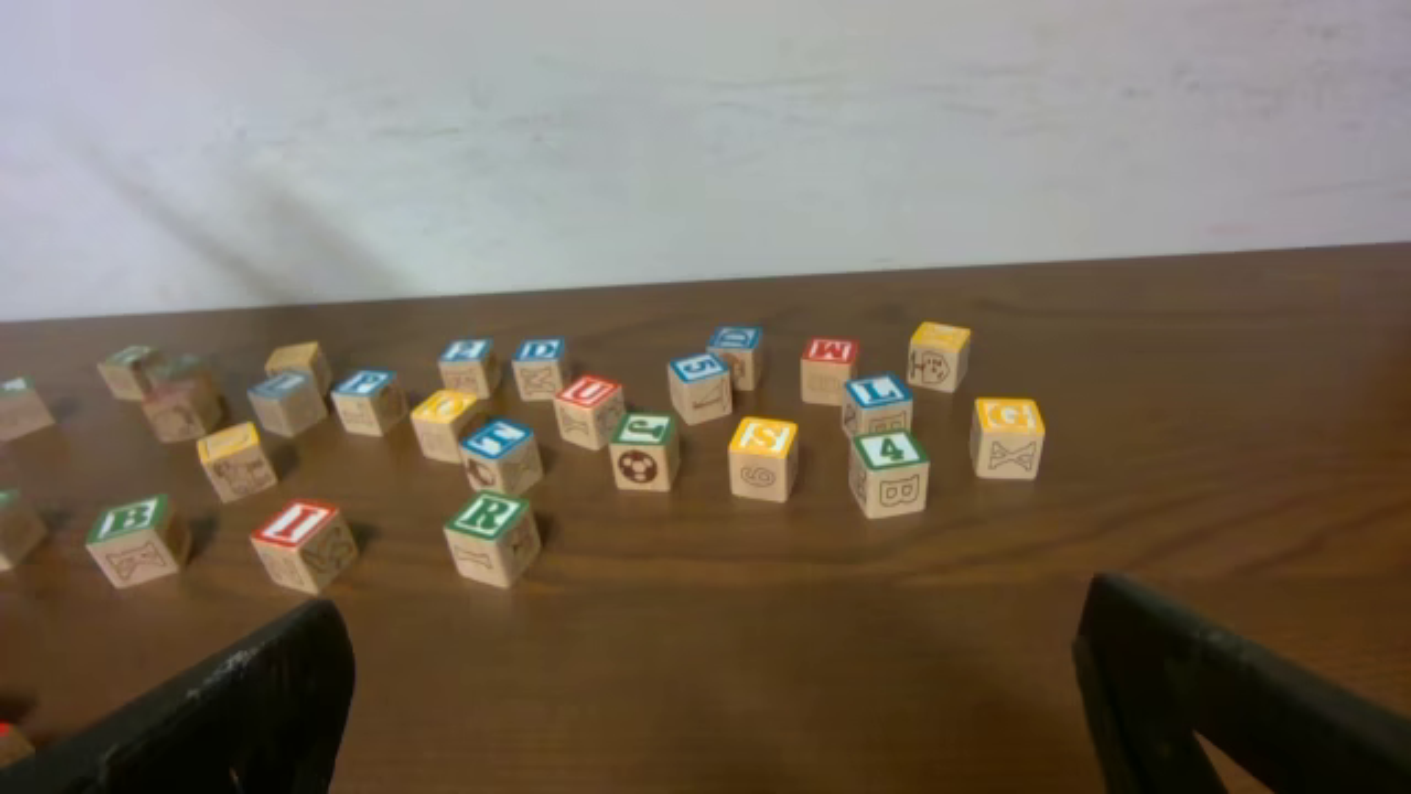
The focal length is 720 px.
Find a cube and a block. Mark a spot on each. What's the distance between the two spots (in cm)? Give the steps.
Cube: at (139, 539), depth ≈ 34.4 cm
Block: at (305, 548), depth ≈ 32.7 cm
Gap in the image plane ≈ 9.0 cm
Depth gap = 34.4 − 32.7 = 1.7 cm
Total distance = √(gap in the image plane² + depth gap²) = √(9.0² + 1.7²) = 9.2 cm
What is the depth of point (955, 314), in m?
0.528
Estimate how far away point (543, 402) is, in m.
0.468
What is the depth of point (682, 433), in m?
0.426
